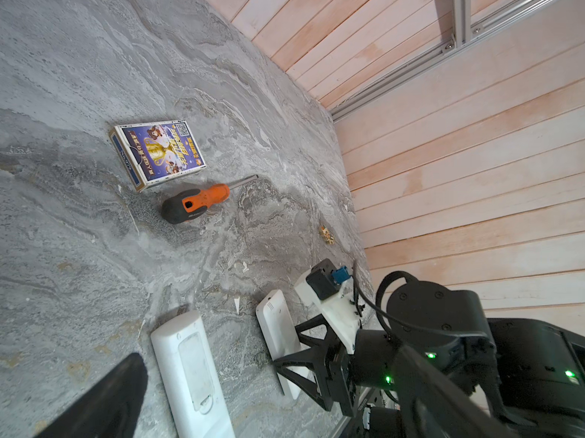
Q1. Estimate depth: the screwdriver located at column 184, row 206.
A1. About 10.4 inches.

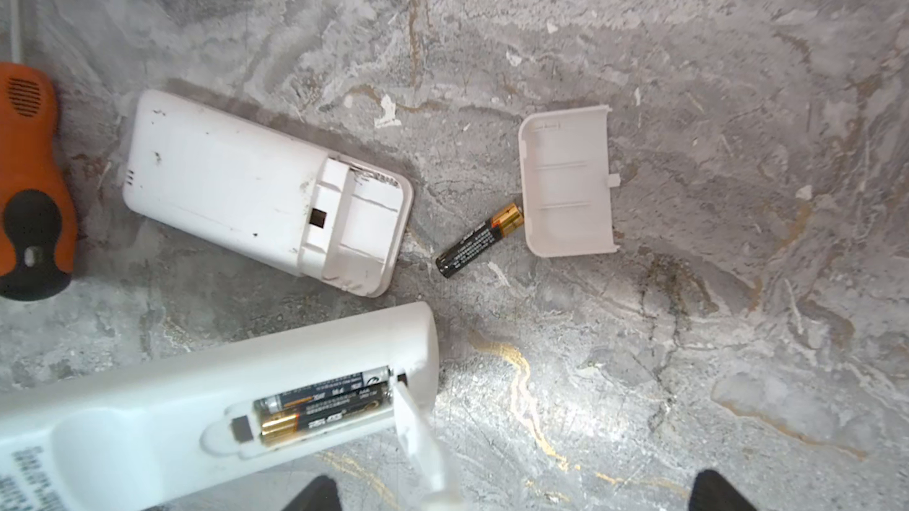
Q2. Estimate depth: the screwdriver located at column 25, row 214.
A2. About 7.4 inches.

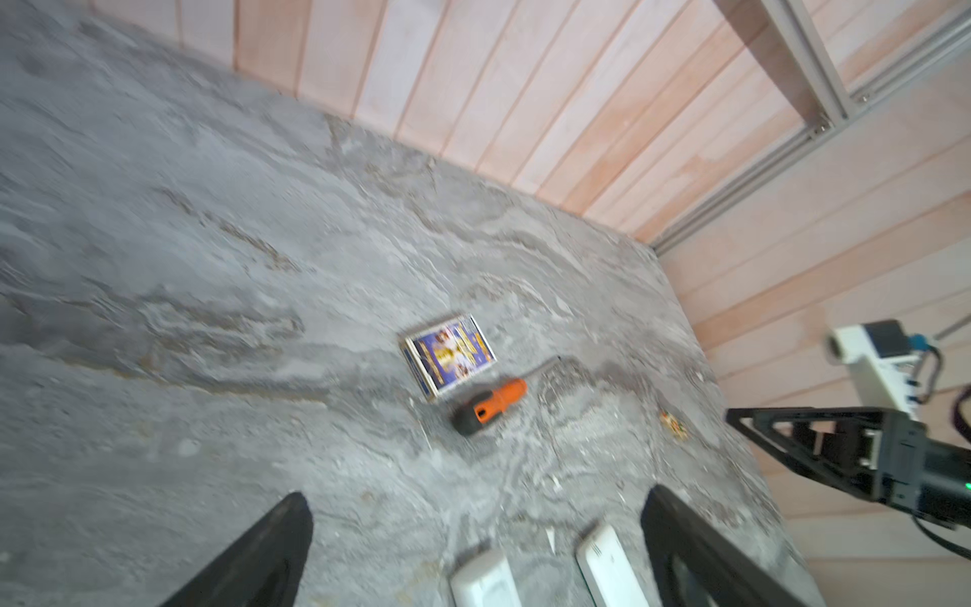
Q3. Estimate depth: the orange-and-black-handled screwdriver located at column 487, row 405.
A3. About 12.7 inches.

